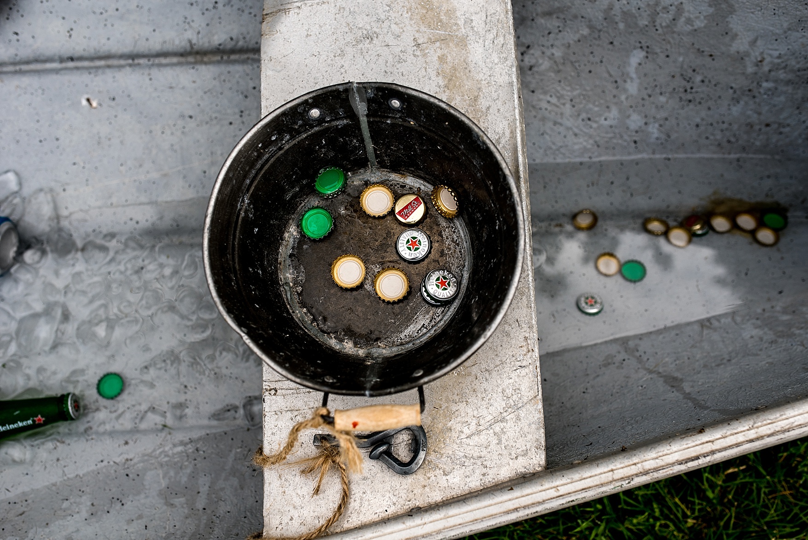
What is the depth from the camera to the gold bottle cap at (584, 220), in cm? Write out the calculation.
Edge pixels: (572, 219), (597, 219)
Real size parallel to the image plane ≈ 3.3 cm
Size in the image = 597 - 572 = 25 px
Focal length ≈ 610 px
Distance from the camera = focal length × real size / size in the image = 610 × 3.3 / 25 = 80.5 cm
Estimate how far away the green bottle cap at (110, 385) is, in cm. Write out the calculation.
Edge pixels: (96, 385), (123, 385)
Real size parallel to the image plane ≈ 3.1 cm
Size in the image = 123 - 96 = 27 px
Distance from the camera = focal length × real size / size in the image = 610 × 3.1 / 27 = 70.0 cm
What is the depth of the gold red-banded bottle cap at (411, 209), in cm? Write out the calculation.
Edge pixels: (409, 193), (409, 224)
Real size parallel to the image plane ≈ 2.8 cm
Size in the image = 224 - 193 = 31 px
Distance from the camera = focal length × real size / size in the image = 610 × 2.8 / 31 = 55.1 cm
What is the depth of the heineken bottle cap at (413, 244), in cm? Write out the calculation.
Edge pixels: (395, 244), (430, 244)
Real size parallel to the image plane ≈ 3.2 cm
Size in the image = 430 - 395 = 35 px
Distance from the camera = focal length × real size / size in the image = 610 × 3.2 / 35 = 55.8 cm
